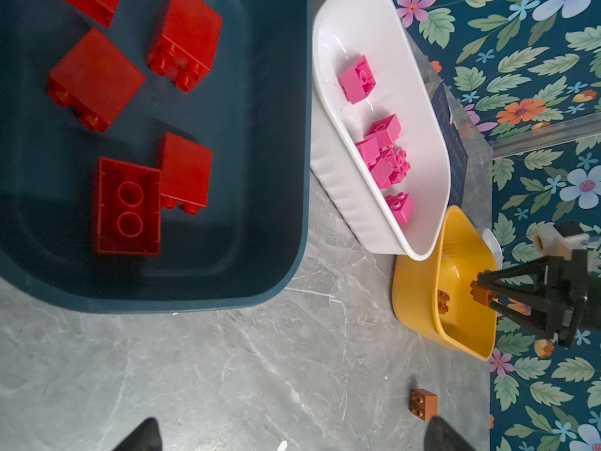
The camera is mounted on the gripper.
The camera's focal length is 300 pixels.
**Question:** Is the teal bin at pixel (273, 174) less than 83 millimetres from the gripper's fingertips?
**Answer:** no

